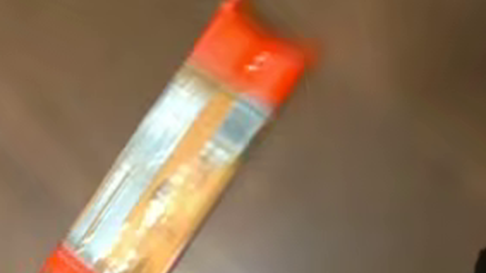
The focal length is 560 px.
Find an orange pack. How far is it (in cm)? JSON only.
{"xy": [103, 270], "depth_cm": 43.3}
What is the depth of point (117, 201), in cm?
44.5
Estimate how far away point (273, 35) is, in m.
0.486
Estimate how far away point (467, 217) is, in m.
0.424
